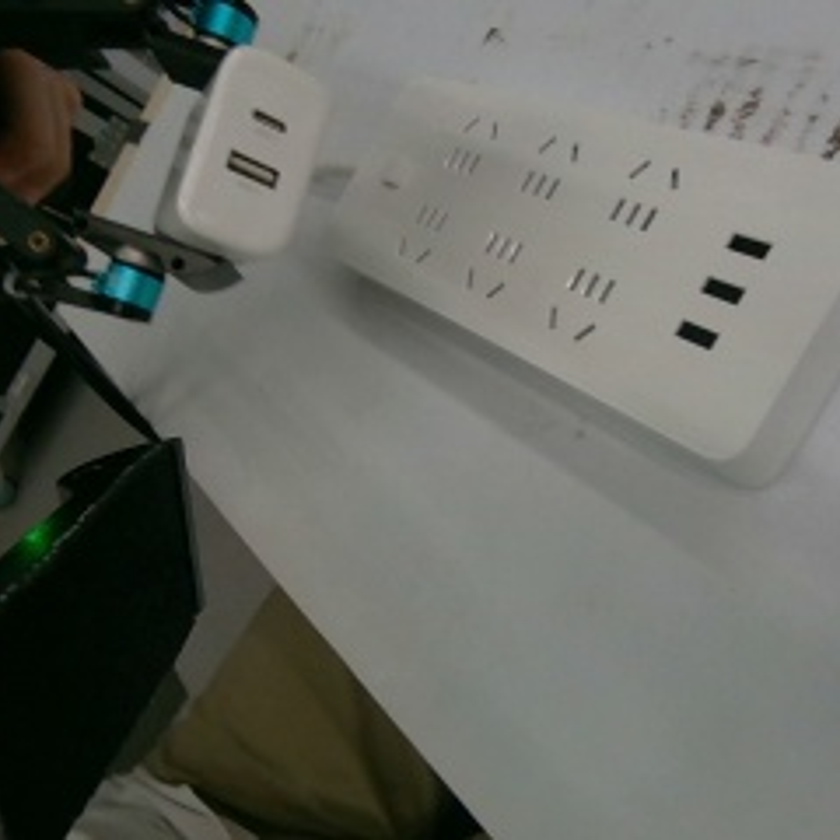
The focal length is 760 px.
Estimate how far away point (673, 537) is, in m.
0.226
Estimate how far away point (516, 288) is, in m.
0.255
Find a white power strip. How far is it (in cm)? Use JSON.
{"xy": [673, 260], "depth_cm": 22.1}
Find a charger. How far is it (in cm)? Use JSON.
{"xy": [253, 127], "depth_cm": 17.7}
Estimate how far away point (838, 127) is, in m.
0.234
